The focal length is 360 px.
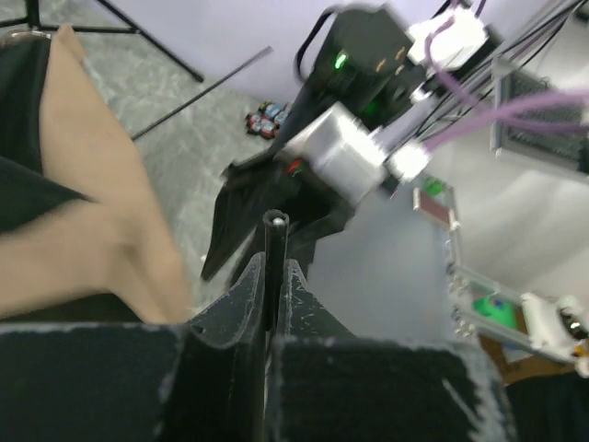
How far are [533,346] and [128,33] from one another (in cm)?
115.5

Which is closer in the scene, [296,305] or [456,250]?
[296,305]

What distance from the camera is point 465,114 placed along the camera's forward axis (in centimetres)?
80.3

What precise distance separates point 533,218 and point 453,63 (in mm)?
1015

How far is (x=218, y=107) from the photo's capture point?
0.762 m

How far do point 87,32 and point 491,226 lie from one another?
1302mm

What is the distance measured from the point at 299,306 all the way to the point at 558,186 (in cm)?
130.0

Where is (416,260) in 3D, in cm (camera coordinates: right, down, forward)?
(29.3, 8.7, 85.4)

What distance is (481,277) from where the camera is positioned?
36.61 inches

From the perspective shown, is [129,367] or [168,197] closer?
[129,367]

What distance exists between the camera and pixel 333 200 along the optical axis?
0.257 m

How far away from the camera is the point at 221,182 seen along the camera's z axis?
2.210ft

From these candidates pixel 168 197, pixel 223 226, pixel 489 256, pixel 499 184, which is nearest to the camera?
pixel 223 226

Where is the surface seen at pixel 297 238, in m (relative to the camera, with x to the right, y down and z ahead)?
(0.004, 0.012, 0.288)

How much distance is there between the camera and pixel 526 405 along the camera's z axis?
868 mm

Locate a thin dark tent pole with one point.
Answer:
(274, 241)

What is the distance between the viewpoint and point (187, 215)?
60.7 cm

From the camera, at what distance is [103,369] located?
32 mm
